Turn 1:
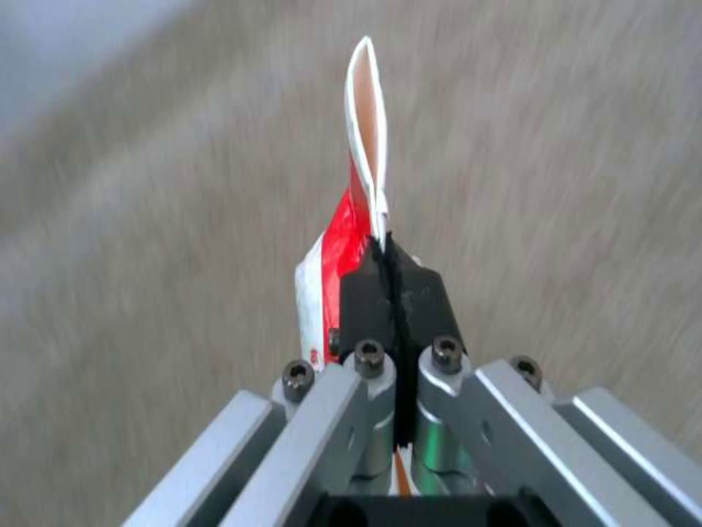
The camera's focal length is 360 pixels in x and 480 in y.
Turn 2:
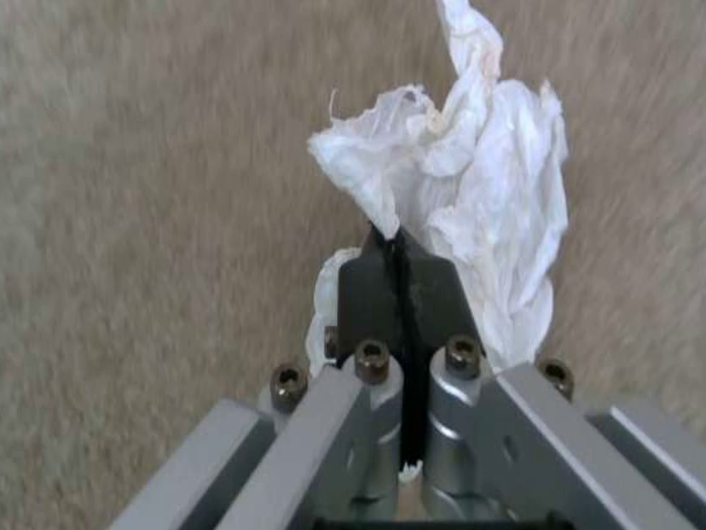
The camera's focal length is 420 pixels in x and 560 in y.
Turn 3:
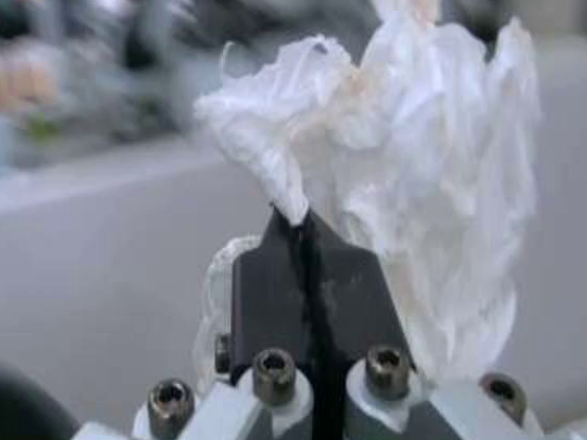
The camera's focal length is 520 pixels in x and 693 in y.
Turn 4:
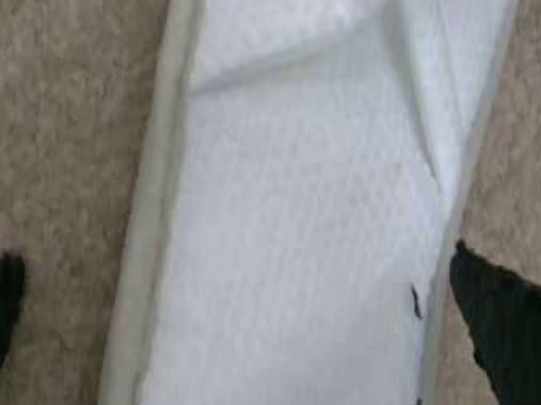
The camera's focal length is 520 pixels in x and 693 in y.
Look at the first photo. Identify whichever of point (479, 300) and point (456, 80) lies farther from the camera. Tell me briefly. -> Point (456, 80), I'd say.
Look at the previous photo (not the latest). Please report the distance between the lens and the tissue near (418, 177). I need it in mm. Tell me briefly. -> 148 millimeters, roughly.
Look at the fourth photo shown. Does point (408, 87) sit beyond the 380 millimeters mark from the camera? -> No.
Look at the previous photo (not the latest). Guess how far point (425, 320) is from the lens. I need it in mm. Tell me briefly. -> The camera is 150 millimeters from point (425, 320).
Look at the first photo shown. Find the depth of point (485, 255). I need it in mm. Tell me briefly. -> Depth: 309 millimeters.
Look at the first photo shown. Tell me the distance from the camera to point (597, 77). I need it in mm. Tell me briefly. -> It's 362 millimeters away.
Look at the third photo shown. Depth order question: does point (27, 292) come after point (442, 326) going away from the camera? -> Yes.
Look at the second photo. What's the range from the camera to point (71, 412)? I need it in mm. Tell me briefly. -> The camera is 154 millimeters from point (71, 412).
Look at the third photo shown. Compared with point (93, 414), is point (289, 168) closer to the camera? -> Yes.
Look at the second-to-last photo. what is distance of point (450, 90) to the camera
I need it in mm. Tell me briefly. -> Close to 150 millimeters.
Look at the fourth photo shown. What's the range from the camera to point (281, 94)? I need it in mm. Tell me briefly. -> Roughly 139 millimeters from the viewpoint.
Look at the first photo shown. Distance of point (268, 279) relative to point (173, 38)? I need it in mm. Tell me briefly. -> Around 380 millimeters, point to point.
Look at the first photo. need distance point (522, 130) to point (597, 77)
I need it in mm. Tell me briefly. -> I get 91 millimeters.
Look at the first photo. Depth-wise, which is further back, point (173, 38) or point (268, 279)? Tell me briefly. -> Point (173, 38) is deeper.
